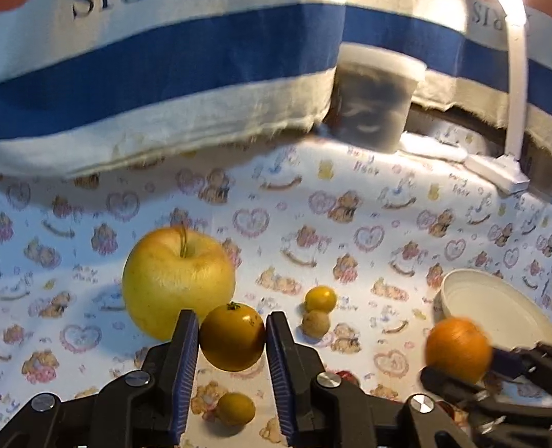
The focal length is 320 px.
> closest to cam between the small yellow-orange fruit at <231, 342> and the bear-print cloth at <25, 358>?
the small yellow-orange fruit
> What's the range from the camera to the point at <83, 427>?
2.1 inches
> What's the depth to the lidded plastic tub at <376, 102>?
11.5 inches
> Depth of the point at <413, 154> from the viewer?
13.6 inches
> Tell me whether the point at <125, 101> is closer to the camera than the point at <448, 299>. (Y/N)
Y
